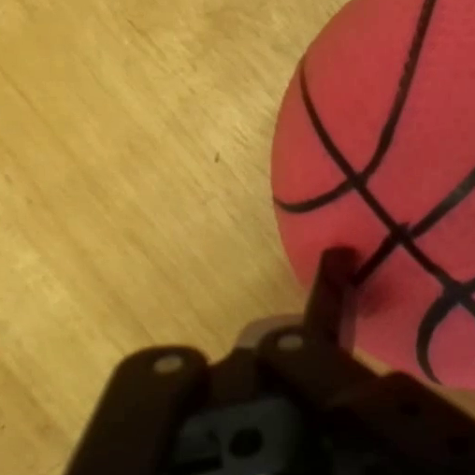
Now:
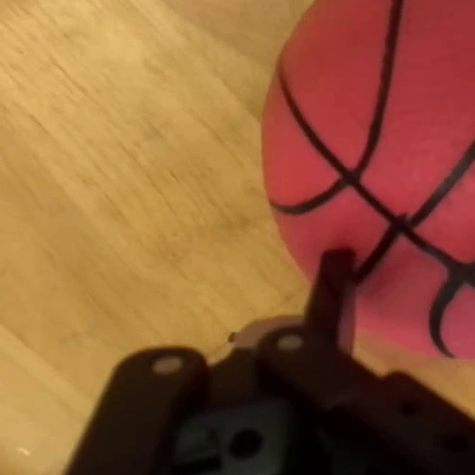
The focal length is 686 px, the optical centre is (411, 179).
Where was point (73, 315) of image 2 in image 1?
out of view
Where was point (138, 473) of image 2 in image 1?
on the gripper
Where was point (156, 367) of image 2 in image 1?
on the gripper
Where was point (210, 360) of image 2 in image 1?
on the gripper
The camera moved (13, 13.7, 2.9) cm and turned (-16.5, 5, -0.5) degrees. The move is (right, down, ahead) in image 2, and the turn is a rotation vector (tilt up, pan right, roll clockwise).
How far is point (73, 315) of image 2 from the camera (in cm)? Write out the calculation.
In image 1: out of view, so can't triangulate
Depth ≈ 31.5 cm
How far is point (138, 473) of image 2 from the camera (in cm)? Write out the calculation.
In image 1: it moves with the camera, so can't triangulate
Depth ≈ 8.5 cm
